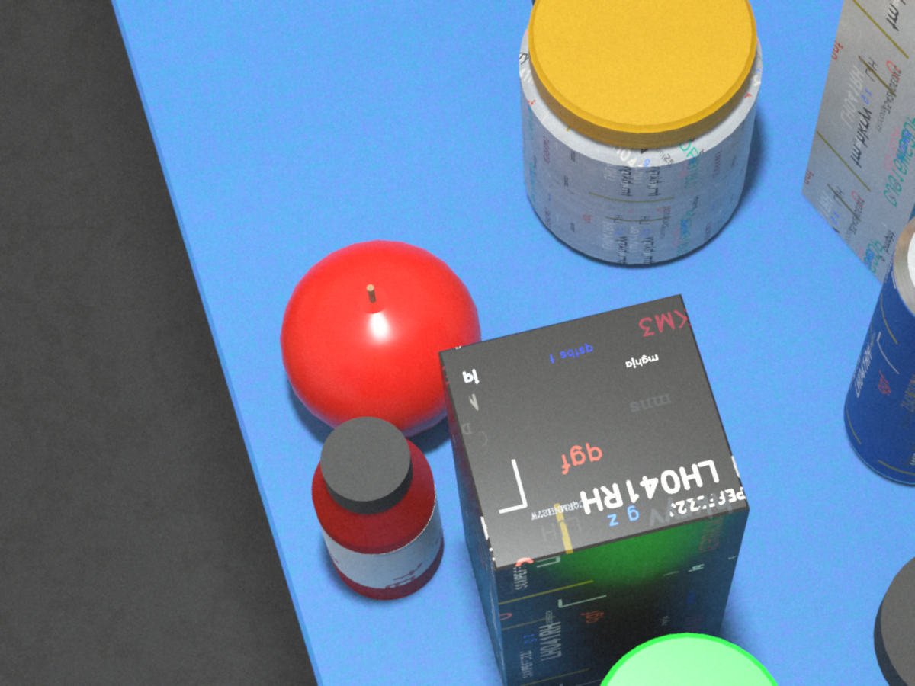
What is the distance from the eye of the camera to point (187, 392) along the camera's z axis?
5.581 feet

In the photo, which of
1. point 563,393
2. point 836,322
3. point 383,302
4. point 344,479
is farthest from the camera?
point 836,322

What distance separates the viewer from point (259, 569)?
1.632m

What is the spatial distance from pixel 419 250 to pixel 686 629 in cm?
17.2

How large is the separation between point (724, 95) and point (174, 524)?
3.394 ft

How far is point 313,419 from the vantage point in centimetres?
76.8

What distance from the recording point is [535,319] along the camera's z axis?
78.1cm

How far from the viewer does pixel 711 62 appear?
27.76 inches

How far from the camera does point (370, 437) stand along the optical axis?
66.7 centimetres

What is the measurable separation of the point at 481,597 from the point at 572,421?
6.31 inches

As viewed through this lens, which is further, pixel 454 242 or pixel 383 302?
pixel 454 242

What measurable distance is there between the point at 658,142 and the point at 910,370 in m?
0.120

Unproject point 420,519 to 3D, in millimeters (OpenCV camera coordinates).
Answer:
(-13, 60, 682)

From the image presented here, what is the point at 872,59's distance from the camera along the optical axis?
681 millimetres

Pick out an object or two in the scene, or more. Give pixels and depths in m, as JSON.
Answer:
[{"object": "jar", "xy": [637, 121], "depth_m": 0.697}, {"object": "box", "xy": [592, 489], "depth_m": 0.568}]

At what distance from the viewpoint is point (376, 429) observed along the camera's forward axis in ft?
2.191

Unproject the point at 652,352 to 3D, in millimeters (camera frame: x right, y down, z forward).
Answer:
(57, 3, 584)

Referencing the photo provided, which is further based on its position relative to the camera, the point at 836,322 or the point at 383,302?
the point at 836,322
